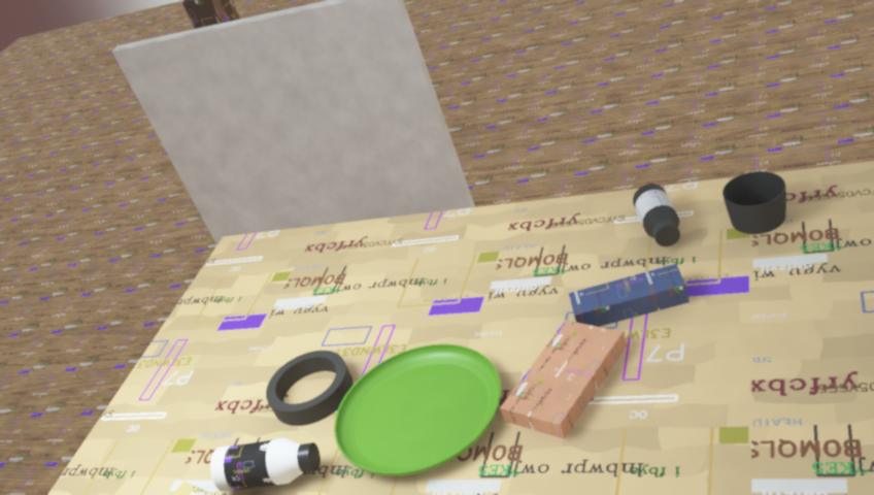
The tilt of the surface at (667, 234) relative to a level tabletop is 90 deg.
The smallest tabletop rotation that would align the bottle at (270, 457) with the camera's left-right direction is 7 deg.
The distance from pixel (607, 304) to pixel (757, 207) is 208 millimetres.
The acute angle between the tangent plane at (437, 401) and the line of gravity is 90 deg.
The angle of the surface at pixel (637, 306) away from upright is 0 deg.
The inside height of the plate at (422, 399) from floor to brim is 14 millimetres.
